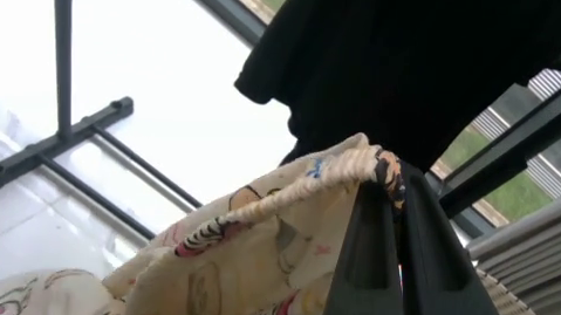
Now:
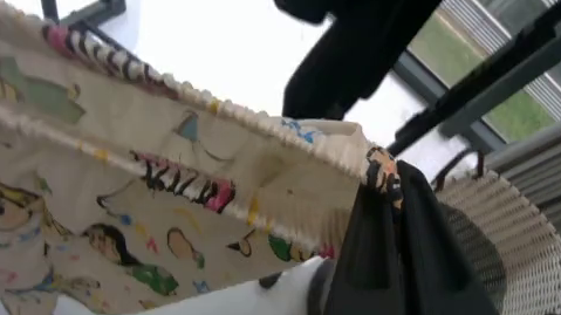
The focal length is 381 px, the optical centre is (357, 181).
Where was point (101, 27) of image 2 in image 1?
[108, 129]
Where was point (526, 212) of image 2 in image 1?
[519, 305]
